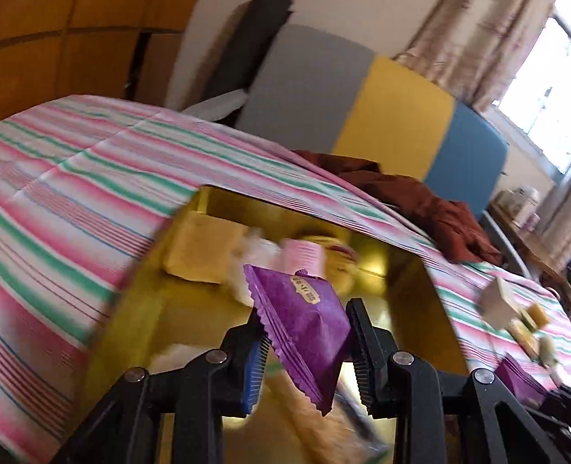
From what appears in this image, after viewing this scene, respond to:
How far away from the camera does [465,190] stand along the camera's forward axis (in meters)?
0.987

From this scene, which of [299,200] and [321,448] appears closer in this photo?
[321,448]

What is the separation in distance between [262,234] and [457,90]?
1207 millimetres

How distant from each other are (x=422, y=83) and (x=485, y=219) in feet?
2.172

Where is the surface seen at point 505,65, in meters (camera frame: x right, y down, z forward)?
(0.947, -0.741, 0.740)

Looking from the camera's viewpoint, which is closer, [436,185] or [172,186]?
[172,186]

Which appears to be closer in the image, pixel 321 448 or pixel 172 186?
pixel 321 448

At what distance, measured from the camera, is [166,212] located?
301 mm

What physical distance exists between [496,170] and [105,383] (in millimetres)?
1401

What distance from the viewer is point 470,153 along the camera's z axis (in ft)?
3.060

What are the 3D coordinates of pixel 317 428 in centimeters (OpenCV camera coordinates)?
(1.8, 12.6, 14.2)

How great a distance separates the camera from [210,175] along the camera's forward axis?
0.395 m

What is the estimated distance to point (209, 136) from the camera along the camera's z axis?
1.638ft

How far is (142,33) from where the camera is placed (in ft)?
2.468

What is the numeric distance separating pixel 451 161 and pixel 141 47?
1.347 m

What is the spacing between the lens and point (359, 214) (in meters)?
0.457

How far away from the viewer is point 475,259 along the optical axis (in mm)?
473
